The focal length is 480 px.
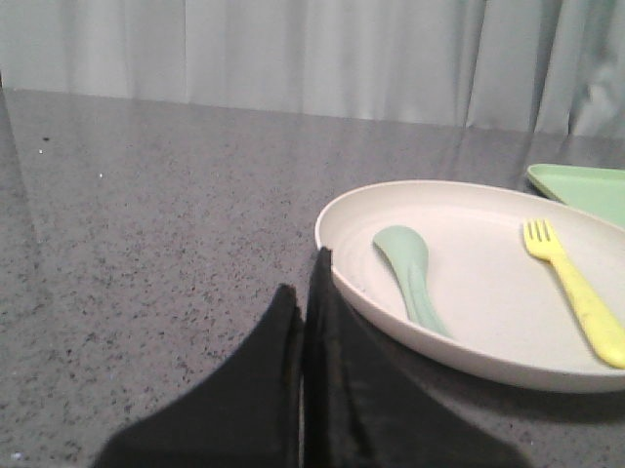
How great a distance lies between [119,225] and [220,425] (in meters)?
0.33

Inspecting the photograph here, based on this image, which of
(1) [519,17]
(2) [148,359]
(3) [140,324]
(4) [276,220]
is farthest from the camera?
(1) [519,17]

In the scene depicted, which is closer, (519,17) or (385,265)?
(385,265)

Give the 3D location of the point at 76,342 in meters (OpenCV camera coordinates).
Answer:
(-0.117, 0.064, 0.238)

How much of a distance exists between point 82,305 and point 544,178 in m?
0.48

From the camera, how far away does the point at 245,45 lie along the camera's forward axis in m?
0.73

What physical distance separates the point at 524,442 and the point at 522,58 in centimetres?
66.1

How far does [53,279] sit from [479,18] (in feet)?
2.20

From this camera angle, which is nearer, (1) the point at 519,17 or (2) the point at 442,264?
(2) the point at 442,264

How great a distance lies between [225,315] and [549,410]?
166mm

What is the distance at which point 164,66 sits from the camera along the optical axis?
748 millimetres

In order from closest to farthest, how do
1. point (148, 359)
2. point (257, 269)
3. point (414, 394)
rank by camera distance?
point (414, 394) → point (148, 359) → point (257, 269)

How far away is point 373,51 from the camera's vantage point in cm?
73.3

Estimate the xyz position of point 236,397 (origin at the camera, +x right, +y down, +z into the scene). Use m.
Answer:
(-0.011, 0.027, 0.070)

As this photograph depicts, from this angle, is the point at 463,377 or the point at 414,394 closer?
the point at 414,394

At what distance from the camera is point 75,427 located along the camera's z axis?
7.58 inches

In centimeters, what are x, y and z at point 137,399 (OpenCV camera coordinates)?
(-7.6, 8.1, 20.8)

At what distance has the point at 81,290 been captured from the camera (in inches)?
10.98

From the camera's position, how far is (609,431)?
21.1 cm

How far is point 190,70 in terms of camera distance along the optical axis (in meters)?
0.75

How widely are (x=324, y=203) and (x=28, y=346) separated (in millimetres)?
260

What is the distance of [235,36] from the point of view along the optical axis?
2.384ft

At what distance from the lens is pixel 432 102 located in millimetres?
764
